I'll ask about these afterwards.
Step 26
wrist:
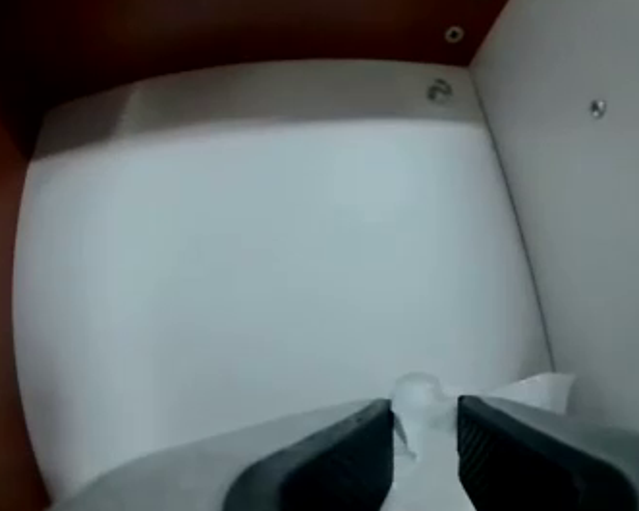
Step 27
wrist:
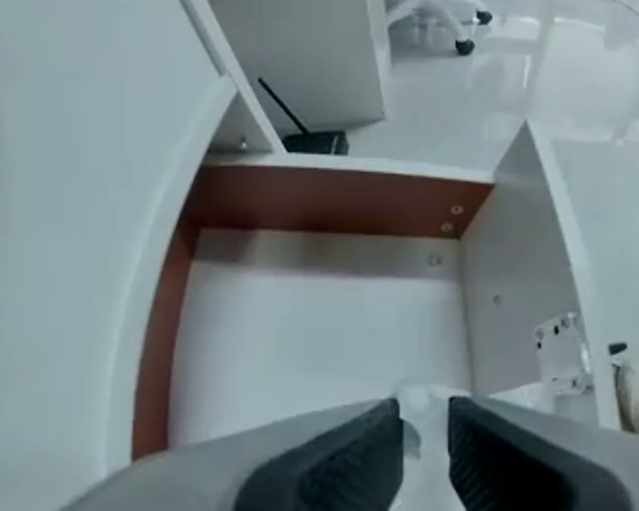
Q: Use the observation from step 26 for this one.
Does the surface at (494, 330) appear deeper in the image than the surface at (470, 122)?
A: no
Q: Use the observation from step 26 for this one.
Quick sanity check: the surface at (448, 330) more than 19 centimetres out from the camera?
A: no
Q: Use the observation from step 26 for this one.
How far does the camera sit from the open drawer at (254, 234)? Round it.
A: I'd say 13 centimetres.
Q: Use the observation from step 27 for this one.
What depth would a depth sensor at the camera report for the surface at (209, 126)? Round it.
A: It's 16 centimetres away.
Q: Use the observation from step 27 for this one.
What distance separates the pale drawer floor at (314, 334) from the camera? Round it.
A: Looks like 26 centimetres.
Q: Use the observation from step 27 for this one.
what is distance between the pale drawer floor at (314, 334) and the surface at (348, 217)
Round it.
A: My estimate is 11 centimetres.
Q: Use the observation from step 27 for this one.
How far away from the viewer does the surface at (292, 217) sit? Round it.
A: I'd estimate 28 centimetres.
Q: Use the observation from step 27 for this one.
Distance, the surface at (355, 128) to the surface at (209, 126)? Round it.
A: Straight line: 69 centimetres.
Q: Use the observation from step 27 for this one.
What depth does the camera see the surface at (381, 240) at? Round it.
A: The camera is 29 centimetres from the surface at (381, 240).
